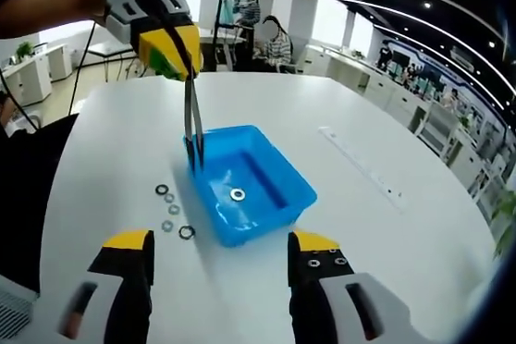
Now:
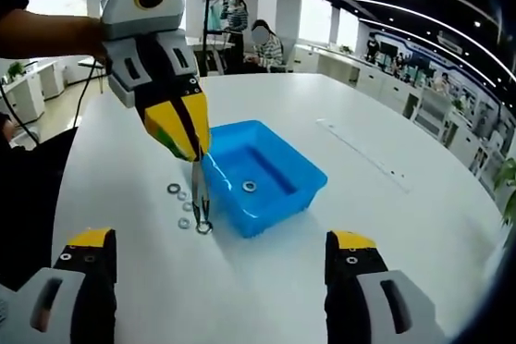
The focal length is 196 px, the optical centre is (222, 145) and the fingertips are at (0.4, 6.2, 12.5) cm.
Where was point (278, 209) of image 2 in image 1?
[263, 222]
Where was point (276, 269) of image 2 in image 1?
[254, 282]
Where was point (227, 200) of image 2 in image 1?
[212, 206]
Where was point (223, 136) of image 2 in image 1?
[217, 139]
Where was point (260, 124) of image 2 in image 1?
[256, 130]
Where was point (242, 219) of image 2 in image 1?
[224, 228]
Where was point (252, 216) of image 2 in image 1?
[234, 227]
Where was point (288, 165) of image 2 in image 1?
[281, 177]
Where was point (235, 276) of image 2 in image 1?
[211, 284]
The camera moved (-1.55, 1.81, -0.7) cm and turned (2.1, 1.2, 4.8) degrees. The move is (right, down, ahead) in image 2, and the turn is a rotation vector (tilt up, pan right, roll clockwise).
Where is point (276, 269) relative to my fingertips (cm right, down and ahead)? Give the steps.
Match in image 1: (254, 282)
Lens distortion: too large to triangulate
Estimated depth ≈ 17.1 cm
Right of the camera ≈ 5.7 cm
Down from the camera ≈ 13.1 cm
From the fingertips = (right, down, depth) - fingertips = (5.7, 13.1, 17.1) - (0.4, 6.2, 12.5) = (5.3, 6.9, 4.6) cm
Is that point where the fingertips would close? no
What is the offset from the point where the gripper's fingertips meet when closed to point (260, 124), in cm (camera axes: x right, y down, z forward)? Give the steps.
Match in image 1: (256, 130)
Lens distortion: small
With the camera's turn undone = (256, 130) rotated by (-2.1, -1.2, -4.8) degrees = (251, 135)
Shift in y = 135 - 124 = 11 px
Pixels from centre = 135 - 145 = -10 px
Depth = (focal length * move down - pixels from centre * move ahead) / shift = (196 * 1.81 - (-10) * (-0.7)) / 11 = (354.76 - 7) / 11 = 347.76 / 11 = 31.6 cm
Right of the camera = (x - centre x) * depth / focal length = (260 - 222) * 31.6 / 196 = 6.1 cm
Down from the camera = (y - centre y) * depth / focal length = (124 - 145) * 31.6 / 196 = -3.4 cm
From the fingertips = (right, down, depth) - fingertips = (6.1, -3.4, 31.6) - (0.4, 6.2, 12.5) = (5.7, -9.6, 19.1) cm
Is that point where the fingertips would close? no
